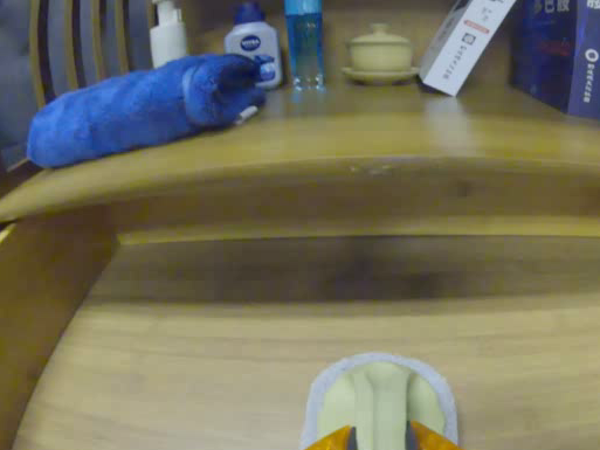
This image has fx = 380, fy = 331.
Give the depth of the countertop seen at (374, 150) relative to the camera.
Answer: Roughly 0.190 m.
In this image, is pixel (205, 30) over 0.8 m away from the camera?
Answer: no
Depth to pixel (518, 104), please.
Answer: 0.298 m, roughly.
Of the two, the rolled blue towel seen at (135, 109) and the small bottle seen at (253, 39), which is closest to the camera?
Answer: The rolled blue towel is nearer.
Say which is more distant from the camera: pixel (328, 170) or pixel (531, 57).
Answer: Pixel (531, 57) sits farther back.
What distance separates pixel (205, 30) from the rolled blue towel seen at (135, 109)?
Answer: The distance is about 0.310 m.
